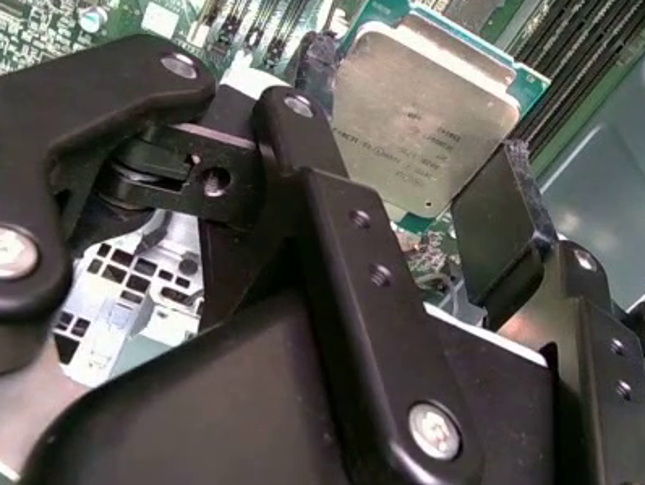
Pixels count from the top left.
Compute the depth of the cpu located at <423, 128> in camera coordinates.

Close to 14.8 cm.

Compute the depth of the spot at pixel <324, 416> in camera coordinates.

Close to 7.1 cm.

Compute the depth of the spot at pixel <418, 148> in camera coordinates.

Close to 15.2 cm.

Compute the depth of the spot at pixel <637, 150> in camera coordinates.

Close to 24.3 cm.

Compute the depth of the spot at pixel <423, 255> in camera coordinates.

Close to 33.8 cm.

